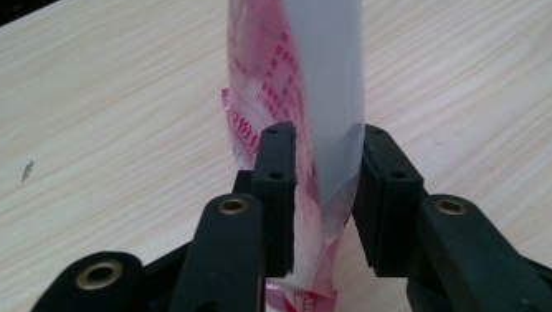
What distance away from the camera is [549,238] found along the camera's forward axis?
148 mm

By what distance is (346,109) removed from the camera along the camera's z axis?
0.083m

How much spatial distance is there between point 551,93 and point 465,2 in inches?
3.72

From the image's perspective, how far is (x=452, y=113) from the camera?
19.5cm

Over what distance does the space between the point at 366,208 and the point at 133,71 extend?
0.809 ft

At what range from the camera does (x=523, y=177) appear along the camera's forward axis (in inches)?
6.53

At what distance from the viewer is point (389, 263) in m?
0.084

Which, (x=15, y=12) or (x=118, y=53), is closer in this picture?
(x=118, y=53)

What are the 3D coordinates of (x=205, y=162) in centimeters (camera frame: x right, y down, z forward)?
(-4.1, 0.4, 21.5)

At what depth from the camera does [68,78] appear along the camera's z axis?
295 mm

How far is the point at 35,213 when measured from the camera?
0.223m

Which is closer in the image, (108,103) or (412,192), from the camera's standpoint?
(412,192)

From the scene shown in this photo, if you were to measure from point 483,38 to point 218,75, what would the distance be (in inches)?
6.99

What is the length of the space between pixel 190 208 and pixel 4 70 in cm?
24.9

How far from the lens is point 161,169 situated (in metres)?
0.220

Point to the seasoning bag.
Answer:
(311, 80)

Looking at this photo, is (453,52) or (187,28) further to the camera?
(187,28)

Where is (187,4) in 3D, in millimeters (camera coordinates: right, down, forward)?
(-77, -134, 320)
